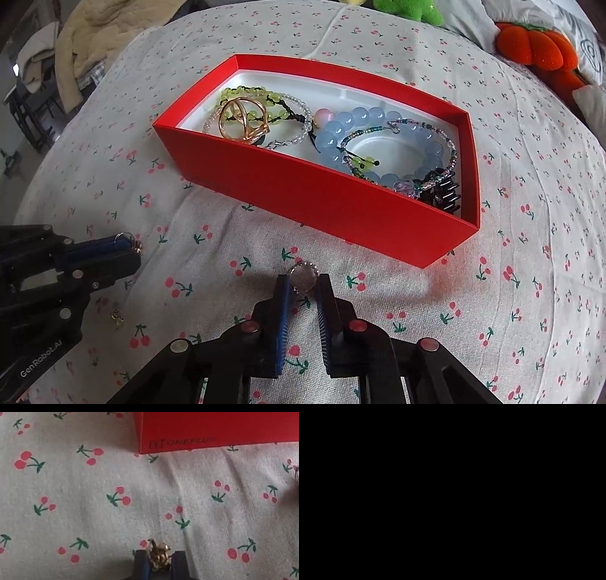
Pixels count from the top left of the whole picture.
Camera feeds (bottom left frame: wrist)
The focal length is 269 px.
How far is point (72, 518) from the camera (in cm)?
12.9
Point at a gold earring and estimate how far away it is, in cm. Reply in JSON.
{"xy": [159, 554], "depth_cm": 12.6}
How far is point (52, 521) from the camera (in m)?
0.128
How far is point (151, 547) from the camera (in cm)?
12.8
